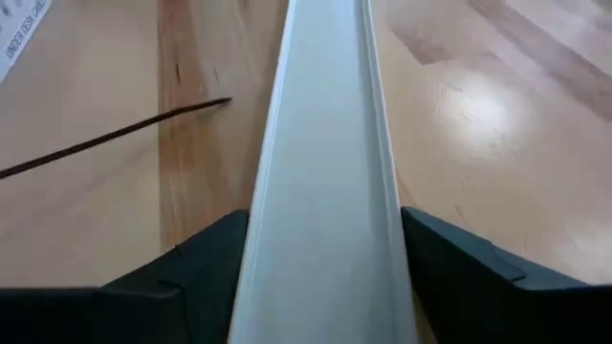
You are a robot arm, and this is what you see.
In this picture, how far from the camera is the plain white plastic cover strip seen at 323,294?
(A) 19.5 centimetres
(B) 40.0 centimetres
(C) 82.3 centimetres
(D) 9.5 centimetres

D

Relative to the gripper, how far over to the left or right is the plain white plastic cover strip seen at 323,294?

Left: 0.5 centimetres.

